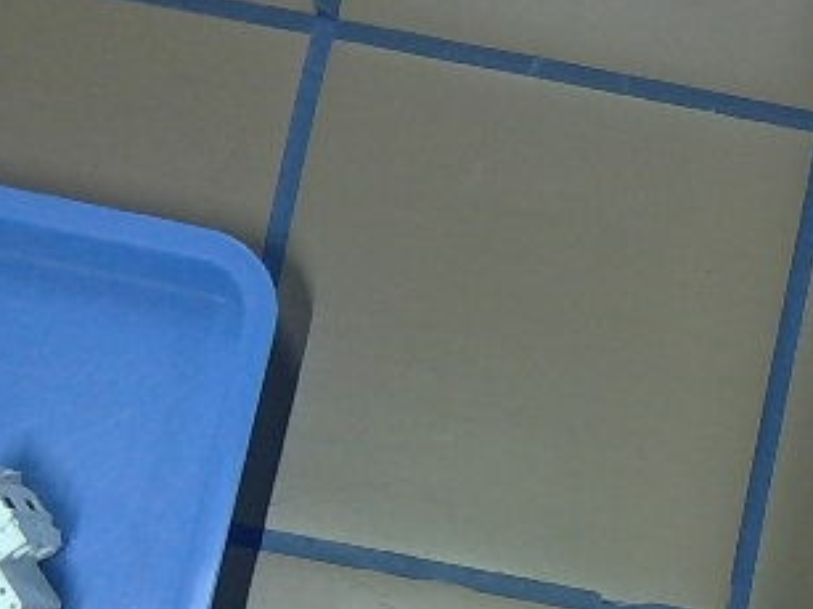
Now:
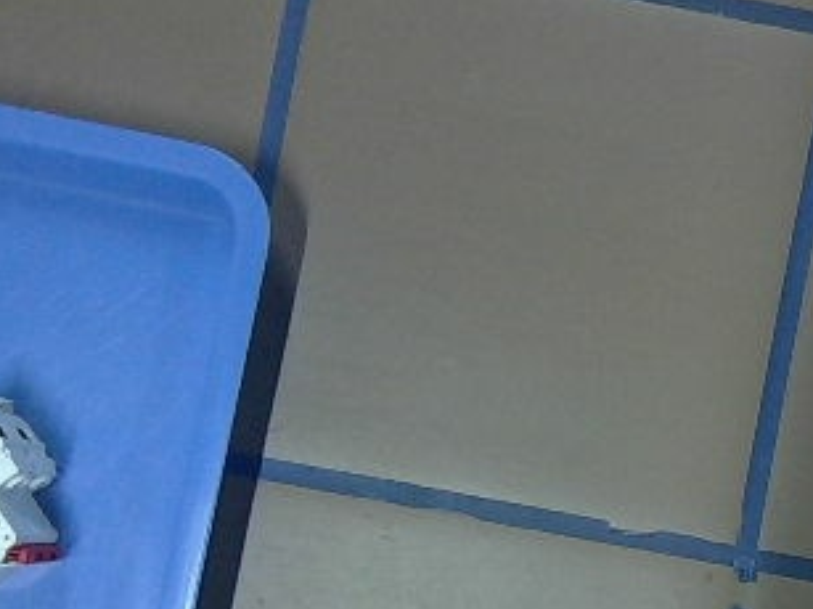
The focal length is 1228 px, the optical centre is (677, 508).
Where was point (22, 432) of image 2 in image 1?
[30, 504]
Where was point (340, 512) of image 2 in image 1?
[339, 582]
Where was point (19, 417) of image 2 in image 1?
[28, 488]
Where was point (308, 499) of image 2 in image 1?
[308, 569]
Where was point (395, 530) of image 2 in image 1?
[393, 601]
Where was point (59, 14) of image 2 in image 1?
[78, 103]
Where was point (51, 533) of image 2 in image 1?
[55, 602]
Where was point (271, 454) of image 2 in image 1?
[272, 525]
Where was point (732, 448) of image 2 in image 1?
[721, 523]
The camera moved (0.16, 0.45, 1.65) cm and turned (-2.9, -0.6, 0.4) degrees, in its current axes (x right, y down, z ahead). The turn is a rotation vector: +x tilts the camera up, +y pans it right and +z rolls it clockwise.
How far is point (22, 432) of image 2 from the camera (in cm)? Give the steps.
Same point in image 1: (30, 504)
Lens distortion: small
Corrected for the turn = (30, 504) rotated by (2.9, 0.6, -0.4) degrees = (45, 446)
Parallax in x = 45 − 22 = 23 px
Pixels from centre = 45 − 677 = -632 px
Depth = (focal length × move right − pixels from centre × move ahead) ÷ parallax = (1228 × 0.16 − (-632) × 1.65) ÷ 23 = (196.48 − (-1042.8)) ÷ 23 = 1239.28 ÷ 23 = 53.9 cm
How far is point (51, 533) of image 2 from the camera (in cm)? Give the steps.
Same point in image 1: (55, 602)
Lens distortion: small
Corrected for the turn = (55, 602) rotated by (2.9, 0.6, -0.4) degrees = (73, 544)
Parallax in x = 73 − 51 = 22 px
Pixels from centre = 73 − 677 = -604 px
Depth = (focal length × move right − pixels from centre × move ahead) ÷ parallax = (1228 × 0.16 − (-604) × 1.65) ÷ 22 = (196.48 − (-996.6)) ÷ 22 = 1193.08 ÷ 22 = 54.2 cm
